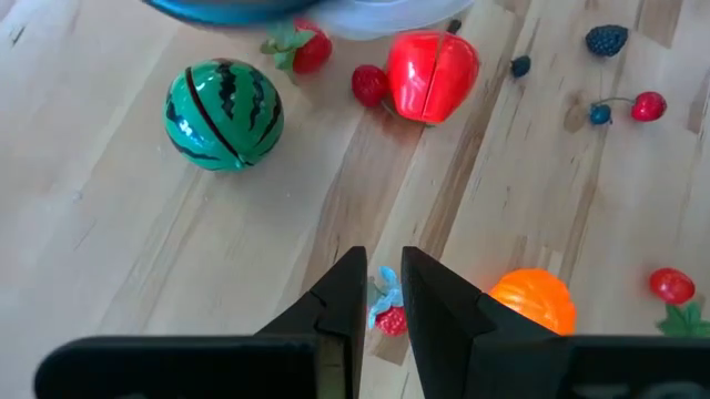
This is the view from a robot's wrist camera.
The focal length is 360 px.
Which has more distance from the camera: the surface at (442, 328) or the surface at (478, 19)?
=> surface at (478, 19)
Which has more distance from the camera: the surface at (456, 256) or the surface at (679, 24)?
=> surface at (679, 24)
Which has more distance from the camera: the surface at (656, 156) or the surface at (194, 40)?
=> surface at (656, 156)
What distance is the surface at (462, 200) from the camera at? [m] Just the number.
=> 0.252
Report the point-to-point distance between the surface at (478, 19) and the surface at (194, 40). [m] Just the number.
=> 0.208
